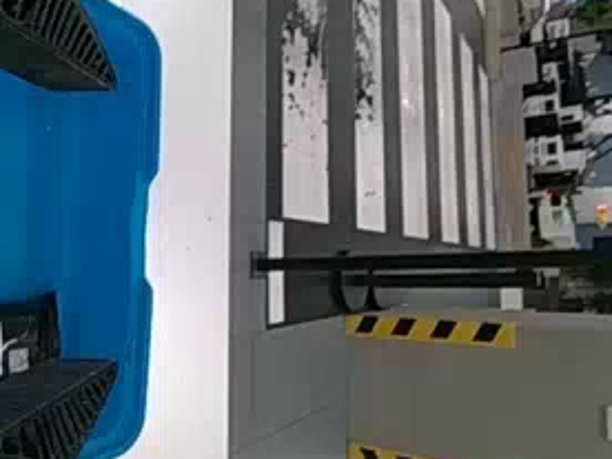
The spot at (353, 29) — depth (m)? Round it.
2.7
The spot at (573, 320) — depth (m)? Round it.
2.1
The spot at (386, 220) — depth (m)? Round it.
3.0
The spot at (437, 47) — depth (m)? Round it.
4.3
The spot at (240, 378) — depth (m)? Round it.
1.7
